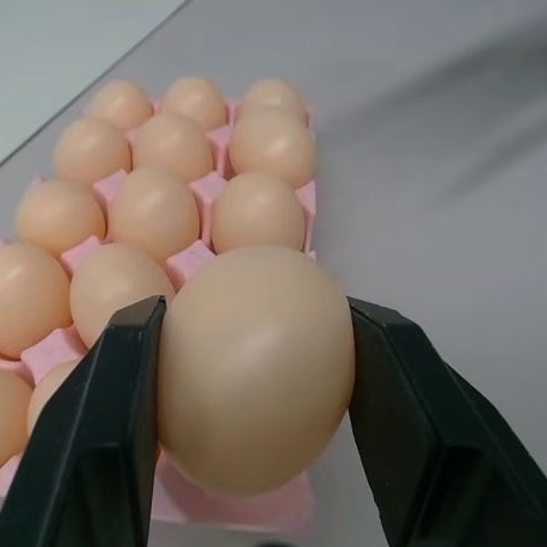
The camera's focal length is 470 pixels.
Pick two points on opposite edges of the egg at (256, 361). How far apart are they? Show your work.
Real size ≈ 4.7 cm
Endpoints: (256, 247), (256, 493)
Size in pixels = 493 − 247 = 246 px
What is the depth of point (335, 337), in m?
0.084
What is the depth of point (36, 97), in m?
0.340
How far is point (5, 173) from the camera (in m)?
0.285
